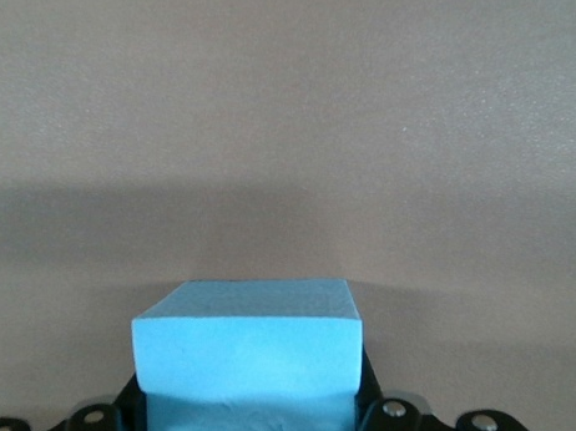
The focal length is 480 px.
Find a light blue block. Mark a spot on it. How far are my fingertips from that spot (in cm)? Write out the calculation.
Where the fingertips would meet: at (257, 364), depth ≈ 16.4 cm
Light blue block: at (249, 366), depth ≈ 12.1 cm
Forward = object depth - fingertip depth = 12.1 - 16.4 = -4.3 cm
Right of the fingertips ≈ 0.1 cm
Down from the fingertips ≈ -1.5 cm
Straight-line distance = √(forward² + right² + down²) = √((-4.3)² + 0.1² + (-1.5)²) = 4.6 cm
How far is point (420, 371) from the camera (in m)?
0.178
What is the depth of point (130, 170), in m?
0.180
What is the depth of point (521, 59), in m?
0.171
